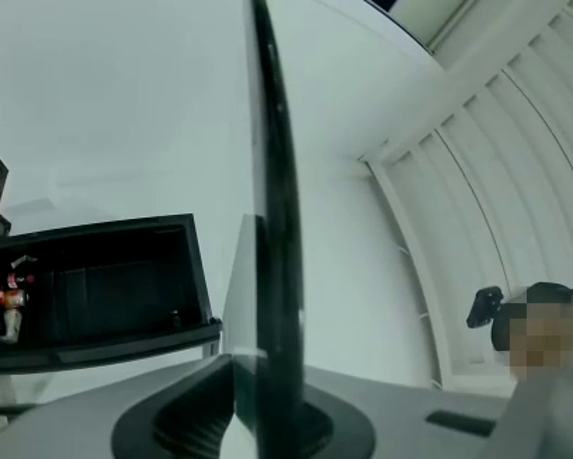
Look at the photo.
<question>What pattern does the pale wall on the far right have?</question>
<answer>Parallel ridges or grooves</answer>
<question>Range to the spot at pixel (318, 193)?</question>
<answer>1.56 meters</answer>
<question>Which of the point at pixel (68, 292) or the spot at pixel (379, 305) is the shorter distance from the camera?</question>
<answer>the point at pixel (68, 292)</answer>
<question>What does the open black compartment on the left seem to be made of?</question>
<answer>Plastic, by the look of it</answer>
<question>So how far away from us is the spot at pixel (364, 163) in this picture?</question>
<answer>1.91 meters</answer>
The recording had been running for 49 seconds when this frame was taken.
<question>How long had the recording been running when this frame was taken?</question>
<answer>It had been running for 49 seconds.</answer>
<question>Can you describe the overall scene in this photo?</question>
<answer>A tall, thin black upright piece stands in the middle of a mostly white space, rising from a pale surface with dark fittings. On the left is an open black compartment with a few colourful items at its edge. On the right, part of a person in dark headwear, with the face pixelated, is visible in front of a pale wall.</answer>
